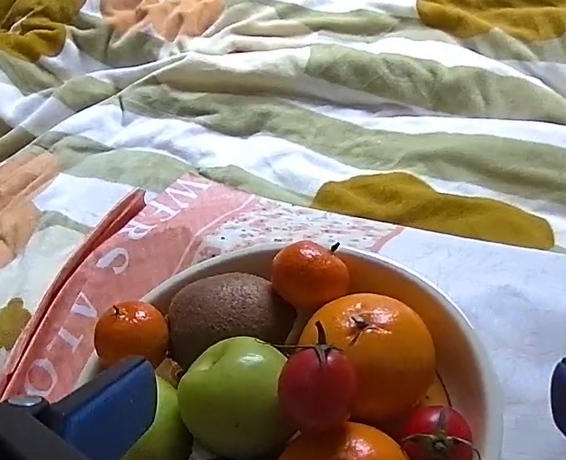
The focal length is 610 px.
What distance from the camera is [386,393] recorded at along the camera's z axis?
252 mm

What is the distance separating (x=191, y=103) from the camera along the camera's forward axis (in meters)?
0.869

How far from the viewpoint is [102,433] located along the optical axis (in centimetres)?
10.8

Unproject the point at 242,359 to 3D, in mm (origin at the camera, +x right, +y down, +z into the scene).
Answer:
(-17, 54, 253)

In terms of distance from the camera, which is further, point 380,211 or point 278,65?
point 278,65

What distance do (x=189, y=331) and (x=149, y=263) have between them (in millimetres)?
111

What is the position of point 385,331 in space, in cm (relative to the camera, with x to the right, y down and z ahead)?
(4.3, 4.3, 25.8)

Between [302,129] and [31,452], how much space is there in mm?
718

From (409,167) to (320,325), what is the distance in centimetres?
44.6

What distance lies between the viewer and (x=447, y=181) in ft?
2.126

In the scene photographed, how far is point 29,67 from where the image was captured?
95.6 cm

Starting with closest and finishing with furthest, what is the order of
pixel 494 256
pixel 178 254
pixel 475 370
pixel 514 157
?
pixel 475 370
pixel 494 256
pixel 178 254
pixel 514 157

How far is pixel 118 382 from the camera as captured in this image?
0.118 meters

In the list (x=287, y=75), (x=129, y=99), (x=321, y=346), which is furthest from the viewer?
(x=129, y=99)

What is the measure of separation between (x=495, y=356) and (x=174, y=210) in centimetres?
24.6

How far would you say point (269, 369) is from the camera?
0.824ft

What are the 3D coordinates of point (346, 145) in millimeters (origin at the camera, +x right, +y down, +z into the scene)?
(76, -102, 739)

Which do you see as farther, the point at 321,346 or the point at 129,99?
the point at 129,99

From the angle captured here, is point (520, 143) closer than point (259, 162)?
Yes

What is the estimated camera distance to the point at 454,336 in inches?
10.76

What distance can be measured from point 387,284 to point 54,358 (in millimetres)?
200

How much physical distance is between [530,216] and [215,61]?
1.684 feet

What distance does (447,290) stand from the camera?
1.085 ft
